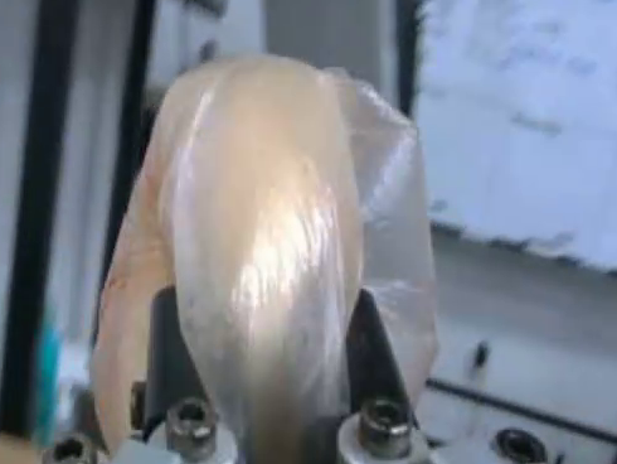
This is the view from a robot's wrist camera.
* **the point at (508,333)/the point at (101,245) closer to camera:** the point at (101,245)
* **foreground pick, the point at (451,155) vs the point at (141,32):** the point at (141,32)
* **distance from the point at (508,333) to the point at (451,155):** 0.7 m
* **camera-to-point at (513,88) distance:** 2.7 m
